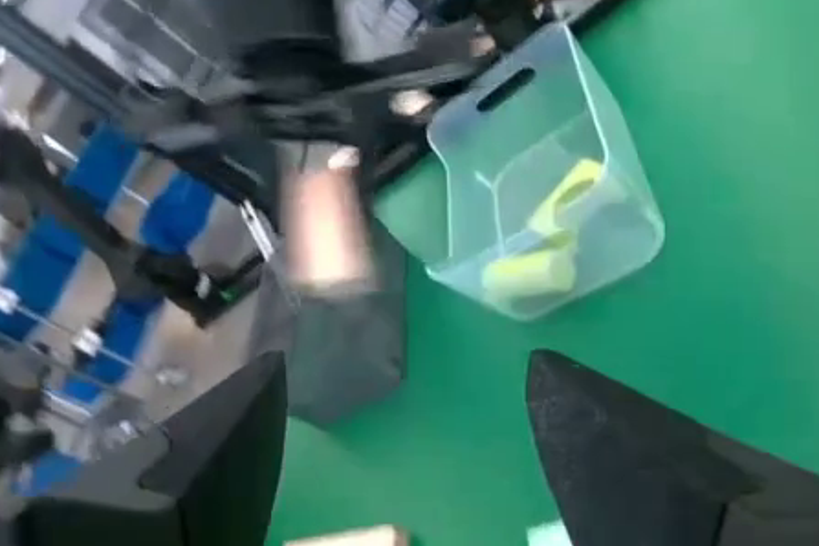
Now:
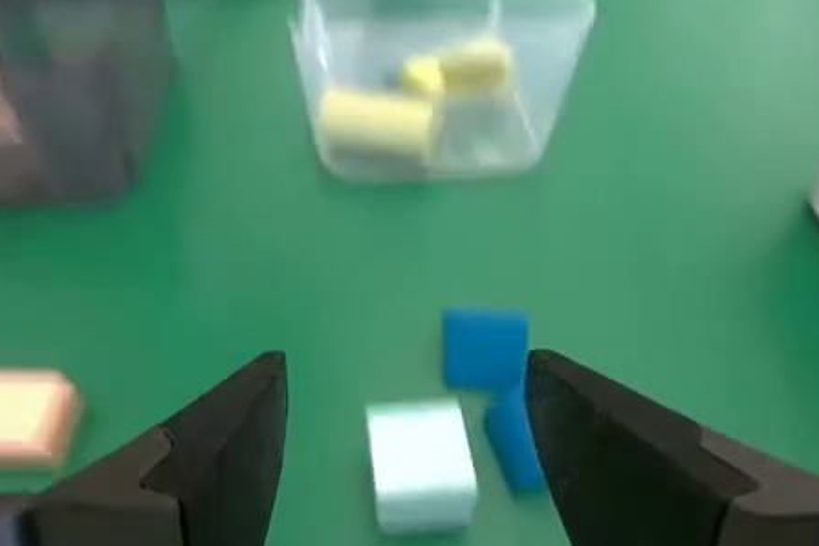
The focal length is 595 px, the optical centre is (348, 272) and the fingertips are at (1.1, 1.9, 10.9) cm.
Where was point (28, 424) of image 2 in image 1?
out of view
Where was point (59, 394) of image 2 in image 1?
[395, 537]
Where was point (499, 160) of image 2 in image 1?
[631, 260]
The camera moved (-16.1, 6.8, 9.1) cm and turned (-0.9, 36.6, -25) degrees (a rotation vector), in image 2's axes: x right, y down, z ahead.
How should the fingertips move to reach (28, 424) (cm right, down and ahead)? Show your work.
In image 1: out of view, so can't triangulate
Depth by eye ≈ 21.2 cm
Right of the camera = (x - centre x) · depth / focal length = (28 - 348) · 21.2 / 595 = -11.4 cm
Down from the camera = (y - centre y) · depth / focal length = (424 - 272) · 21.2 / 595 = 5.4 cm
From the fingertips = (right, down, depth) - fingertips = (-11.4, 5.4, 21.2) - (1.1, 1.9, 10.9) = (-12.5, 3.5, 10.3) cm
Between the fingers? no
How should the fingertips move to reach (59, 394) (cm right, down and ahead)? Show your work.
In image 1: (395, 537)
Lens distortion: small
With the camera's turn undone = (395, 537) rotated by (0.9, -36.6, 25) degrees = (-169, 487)
Parallax in x = -169 - 59 = -228 px
Pixels from centre = -169 - 348 = -517 px
Depth = (focal length · move right - pixels from centre · move ahead) / parallax = (595 · (-16.1) - (-517) · 9.1) / (-228) = (-9579.5 - (-4704.7)) / (-228) = -4874.8 / (-228) = 21.4 cm
Right of the camera ≈ -10.5 cm
Down from the camera ≈ 4.5 cm
From the fingertips = (right, down, depth) - fingertips = (-10.5, 4.5, 21.4) - (1.1, 1.9, 10.9) = (-11.6, 2.6, 10.5) cm
Between the fingers? no
